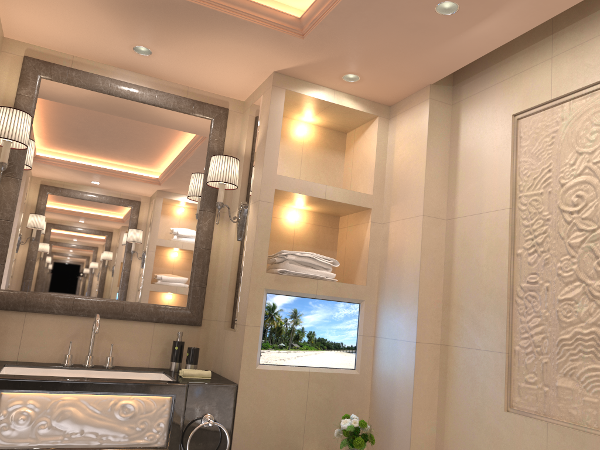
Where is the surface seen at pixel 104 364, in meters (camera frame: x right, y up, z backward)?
(-1.03, -0.74, -2.74)

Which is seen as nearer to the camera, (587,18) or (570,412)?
(570,412)

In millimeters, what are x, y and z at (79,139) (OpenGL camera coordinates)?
(-1189, 464, -2808)

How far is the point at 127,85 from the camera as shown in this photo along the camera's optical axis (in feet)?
9.62

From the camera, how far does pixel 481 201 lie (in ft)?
8.24

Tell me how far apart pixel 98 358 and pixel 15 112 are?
50.9 inches

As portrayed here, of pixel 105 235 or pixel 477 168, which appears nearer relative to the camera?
pixel 477 168

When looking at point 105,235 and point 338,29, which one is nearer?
point 338,29

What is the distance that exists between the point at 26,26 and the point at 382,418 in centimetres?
269

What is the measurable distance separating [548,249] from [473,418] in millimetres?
829

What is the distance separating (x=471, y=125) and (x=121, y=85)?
1.92 meters

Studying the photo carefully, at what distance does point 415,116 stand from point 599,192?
3.67 feet

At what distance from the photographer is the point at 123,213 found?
2859 mm

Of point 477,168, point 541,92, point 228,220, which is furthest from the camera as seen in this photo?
point 228,220

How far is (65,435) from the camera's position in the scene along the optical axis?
7.13 ft

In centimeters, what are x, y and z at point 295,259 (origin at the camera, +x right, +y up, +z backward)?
(-3, -18, -274)

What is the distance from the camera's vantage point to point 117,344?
278cm

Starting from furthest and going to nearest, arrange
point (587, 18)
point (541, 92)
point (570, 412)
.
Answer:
point (541, 92) → point (587, 18) → point (570, 412)

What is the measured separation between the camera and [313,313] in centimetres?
277

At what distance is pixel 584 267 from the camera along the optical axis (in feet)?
6.54

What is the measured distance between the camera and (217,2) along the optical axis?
2.28 m

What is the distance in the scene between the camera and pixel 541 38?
7.65ft

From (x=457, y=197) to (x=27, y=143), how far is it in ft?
6.98
